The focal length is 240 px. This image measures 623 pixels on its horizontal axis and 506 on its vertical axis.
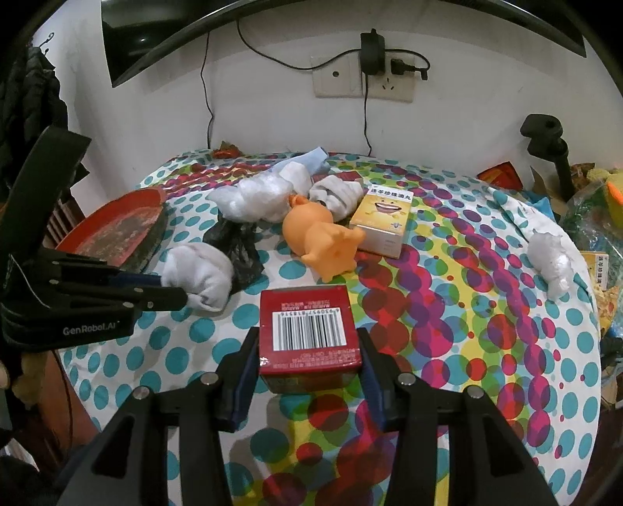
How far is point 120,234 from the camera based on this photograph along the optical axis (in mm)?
324

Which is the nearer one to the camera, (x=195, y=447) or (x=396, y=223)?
(x=195, y=447)

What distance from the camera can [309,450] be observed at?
0.377ft

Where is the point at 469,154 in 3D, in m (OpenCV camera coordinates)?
(0.280, -0.199, 0.309)

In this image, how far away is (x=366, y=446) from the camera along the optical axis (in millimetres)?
112

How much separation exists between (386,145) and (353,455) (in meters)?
0.437

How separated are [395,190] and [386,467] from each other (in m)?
0.261

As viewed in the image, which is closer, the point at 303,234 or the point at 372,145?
the point at 303,234

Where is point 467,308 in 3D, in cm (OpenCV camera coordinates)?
(13.6, 3.3, 16.8)

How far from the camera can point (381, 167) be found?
36.3cm

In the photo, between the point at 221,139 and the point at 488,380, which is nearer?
the point at 488,380

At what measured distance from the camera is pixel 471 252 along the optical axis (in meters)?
0.210

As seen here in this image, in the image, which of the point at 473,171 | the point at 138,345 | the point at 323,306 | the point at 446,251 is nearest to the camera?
the point at 323,306

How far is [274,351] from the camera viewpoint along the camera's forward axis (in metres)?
0.096

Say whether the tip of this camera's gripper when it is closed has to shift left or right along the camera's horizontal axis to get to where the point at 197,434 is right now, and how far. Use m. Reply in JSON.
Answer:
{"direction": "left", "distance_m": 0.031}

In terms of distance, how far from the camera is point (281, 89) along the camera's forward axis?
35.6cm

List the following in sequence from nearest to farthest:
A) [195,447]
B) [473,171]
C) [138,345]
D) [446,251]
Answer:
[195,447] → [138,345] → [446,251] → [473,171]

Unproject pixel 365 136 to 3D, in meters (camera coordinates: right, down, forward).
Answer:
(0.105, -0.238, 0.374)

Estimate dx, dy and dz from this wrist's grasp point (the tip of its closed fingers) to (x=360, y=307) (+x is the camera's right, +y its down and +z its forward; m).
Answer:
(0.042, -0.006, 0.056)

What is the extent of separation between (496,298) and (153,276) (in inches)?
11.89

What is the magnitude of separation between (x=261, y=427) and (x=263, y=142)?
505 mm

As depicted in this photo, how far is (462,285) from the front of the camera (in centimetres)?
18.5

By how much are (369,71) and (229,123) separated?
0.334 m

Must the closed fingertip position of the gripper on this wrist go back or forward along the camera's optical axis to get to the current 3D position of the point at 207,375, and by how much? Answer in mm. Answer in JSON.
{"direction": "back", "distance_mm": 55}

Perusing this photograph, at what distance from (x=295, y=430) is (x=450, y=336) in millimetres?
130

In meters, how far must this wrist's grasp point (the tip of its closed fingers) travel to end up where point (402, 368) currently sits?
0.074

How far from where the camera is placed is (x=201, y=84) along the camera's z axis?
38.2cm
